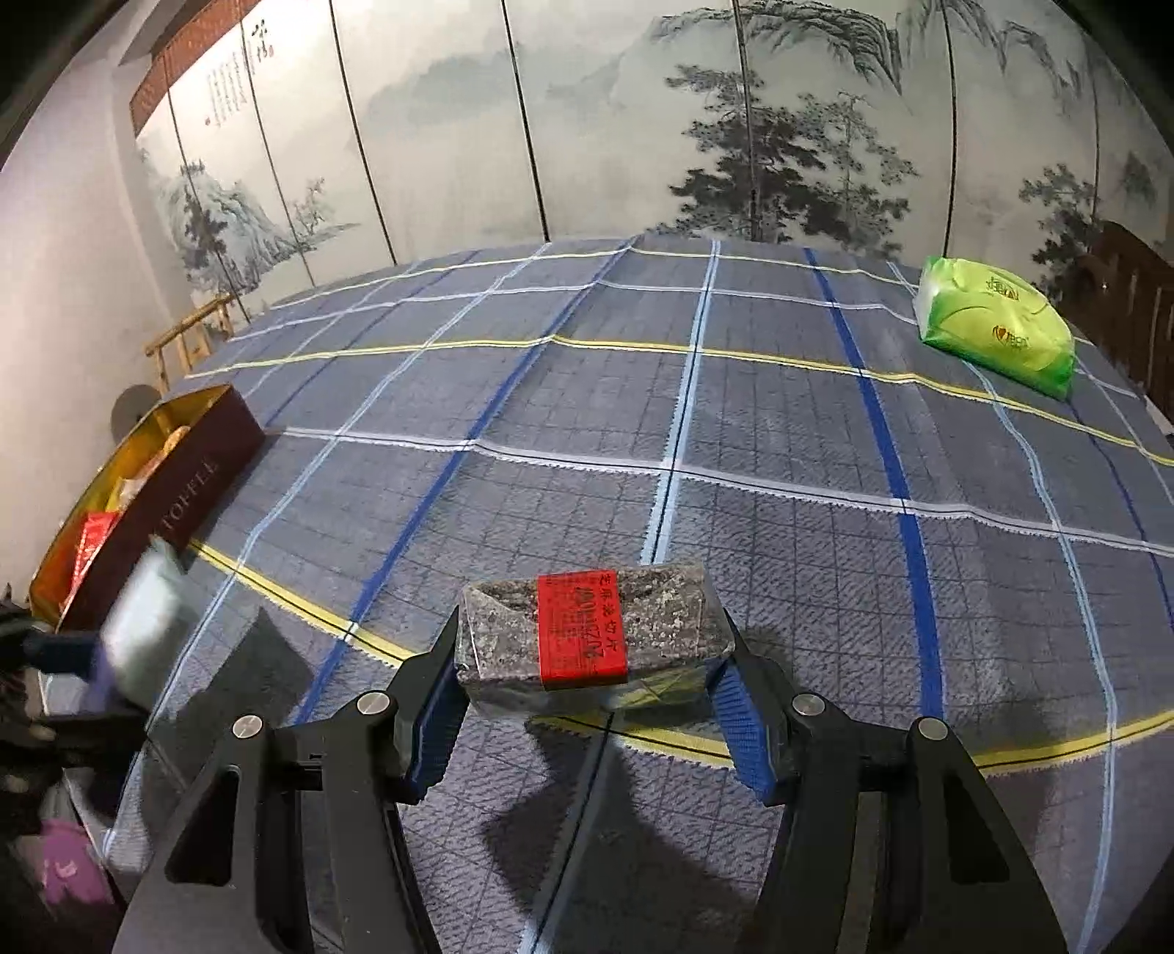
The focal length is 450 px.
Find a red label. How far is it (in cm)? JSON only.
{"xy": [588, 632], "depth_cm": 9.3}
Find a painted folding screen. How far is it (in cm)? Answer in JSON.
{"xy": [661, 133], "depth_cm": 71.1}
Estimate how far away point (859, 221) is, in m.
0.72
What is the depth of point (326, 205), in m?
1.03
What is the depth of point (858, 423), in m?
0.20
